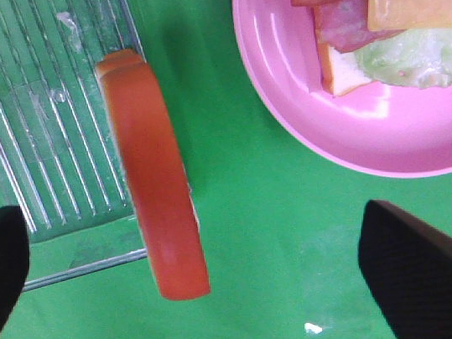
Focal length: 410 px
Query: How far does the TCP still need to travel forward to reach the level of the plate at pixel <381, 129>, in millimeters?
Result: 142 millimeters
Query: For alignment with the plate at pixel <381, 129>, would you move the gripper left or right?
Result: right
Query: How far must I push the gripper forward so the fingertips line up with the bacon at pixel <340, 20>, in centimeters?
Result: 13.5 centimeters
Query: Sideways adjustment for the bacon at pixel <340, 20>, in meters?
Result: right: 0.084 meters
